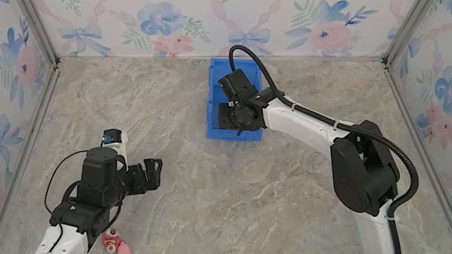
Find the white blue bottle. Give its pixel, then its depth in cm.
(113, 138), 74.2 cm
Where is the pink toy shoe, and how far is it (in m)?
(111, 240), 0.806 m
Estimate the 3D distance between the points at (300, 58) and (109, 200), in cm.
84.0
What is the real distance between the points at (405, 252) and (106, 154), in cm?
73.1
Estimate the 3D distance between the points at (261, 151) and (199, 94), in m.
0.271
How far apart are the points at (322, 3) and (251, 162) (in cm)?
53.6
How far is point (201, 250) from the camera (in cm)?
83.6
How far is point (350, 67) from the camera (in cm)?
120.7
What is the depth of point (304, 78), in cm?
117.4
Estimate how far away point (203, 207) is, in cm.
90.3
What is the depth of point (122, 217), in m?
0.884
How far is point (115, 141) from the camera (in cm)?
74.3
